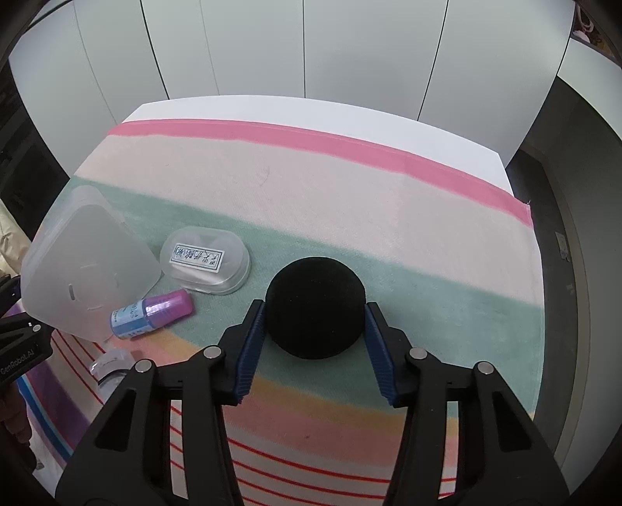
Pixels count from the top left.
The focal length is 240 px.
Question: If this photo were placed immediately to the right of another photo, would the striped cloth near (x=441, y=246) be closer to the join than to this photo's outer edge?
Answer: No.

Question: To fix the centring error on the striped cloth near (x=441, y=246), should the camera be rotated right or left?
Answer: Right.

